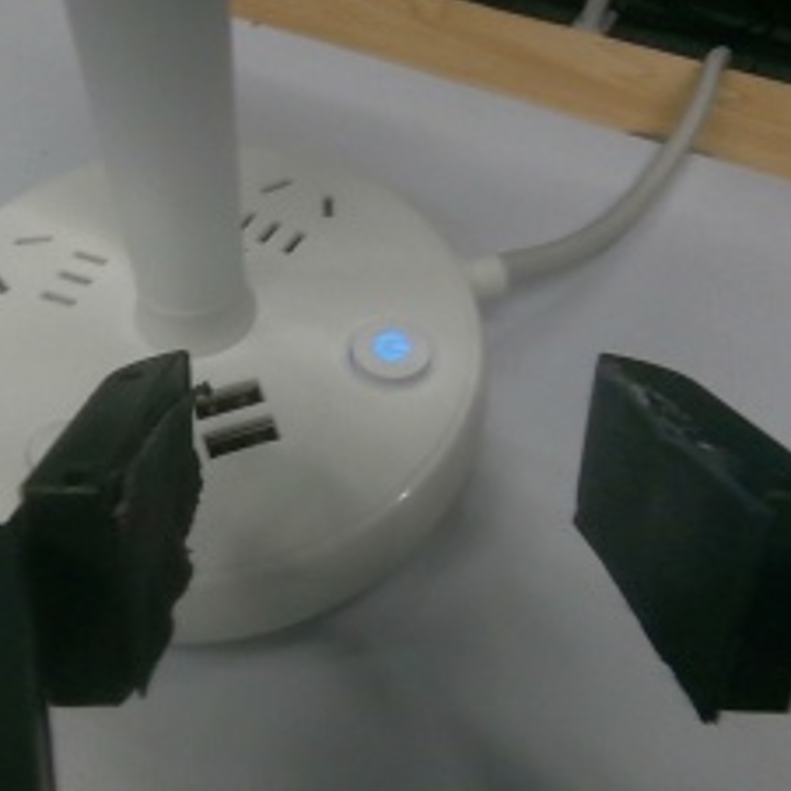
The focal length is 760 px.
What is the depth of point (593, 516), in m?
0.096
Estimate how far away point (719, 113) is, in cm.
28.9
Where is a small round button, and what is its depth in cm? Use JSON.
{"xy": [390, 344], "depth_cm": 14.8}
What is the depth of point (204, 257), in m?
0.131
